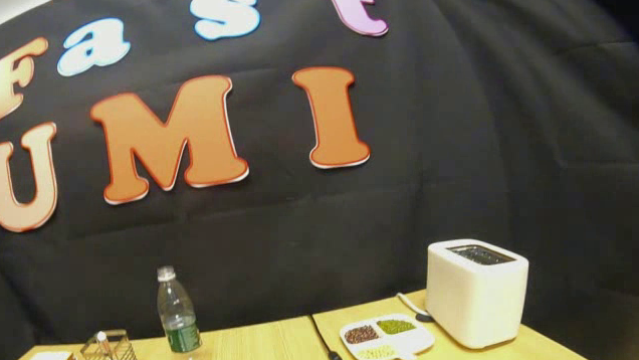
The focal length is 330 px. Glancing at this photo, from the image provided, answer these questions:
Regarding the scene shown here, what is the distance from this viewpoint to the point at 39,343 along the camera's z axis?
1.725ft

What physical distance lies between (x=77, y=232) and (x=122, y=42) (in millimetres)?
608

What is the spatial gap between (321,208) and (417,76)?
551 millimetres

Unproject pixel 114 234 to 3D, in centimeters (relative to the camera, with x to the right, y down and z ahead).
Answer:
(-48.5, 13.0, 63.7)

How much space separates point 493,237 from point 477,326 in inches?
22.86

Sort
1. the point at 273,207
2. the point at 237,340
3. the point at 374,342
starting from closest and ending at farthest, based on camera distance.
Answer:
the point at 374,342 → the point at 237,340 → the point at 273,207

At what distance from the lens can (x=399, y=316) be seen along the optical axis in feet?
1.938

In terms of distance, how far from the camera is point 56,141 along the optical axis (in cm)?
61.7

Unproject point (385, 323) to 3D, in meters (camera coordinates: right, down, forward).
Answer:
(0.146, 0.306, 0.569)

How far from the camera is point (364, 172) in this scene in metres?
0.818

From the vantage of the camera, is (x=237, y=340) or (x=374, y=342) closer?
(x=374, y=342)

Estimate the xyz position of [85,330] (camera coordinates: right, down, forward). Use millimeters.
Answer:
(-604, 427, 582)

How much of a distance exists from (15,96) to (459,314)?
4.048ft

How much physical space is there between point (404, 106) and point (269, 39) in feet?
1.340

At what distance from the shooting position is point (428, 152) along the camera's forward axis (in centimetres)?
87.5

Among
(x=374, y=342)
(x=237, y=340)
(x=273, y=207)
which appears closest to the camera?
(x=374, y=342)

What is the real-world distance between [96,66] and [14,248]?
619mm

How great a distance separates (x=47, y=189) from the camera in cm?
59.6

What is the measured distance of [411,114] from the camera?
87.4cm

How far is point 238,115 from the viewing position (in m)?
0.748

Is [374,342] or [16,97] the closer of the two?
[374,342]

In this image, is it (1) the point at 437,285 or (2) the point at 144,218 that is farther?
(2) the point at 144,218

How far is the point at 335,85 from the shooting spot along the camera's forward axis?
82.4cm
